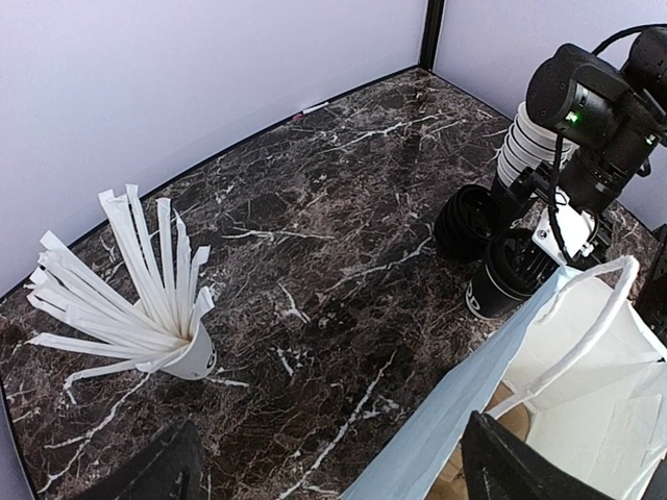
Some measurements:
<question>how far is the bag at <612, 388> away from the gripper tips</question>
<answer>~257 mm</answer>
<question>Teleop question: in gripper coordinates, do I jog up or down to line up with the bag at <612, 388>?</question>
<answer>down</answer>
